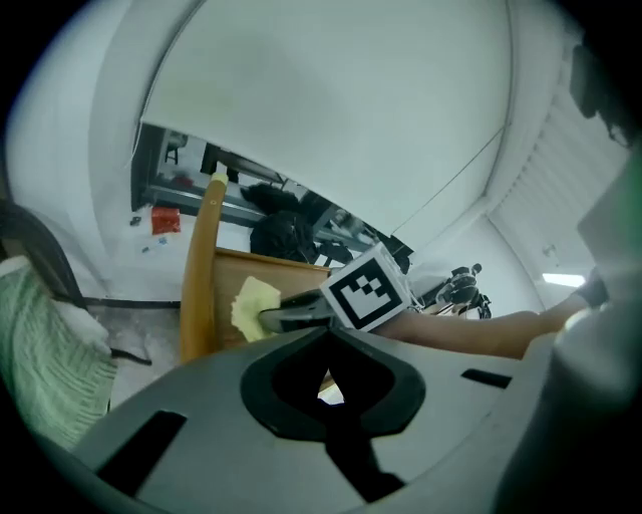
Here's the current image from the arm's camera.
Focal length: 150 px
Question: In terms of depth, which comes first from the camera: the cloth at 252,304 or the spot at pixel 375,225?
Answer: The cloth at 252,304

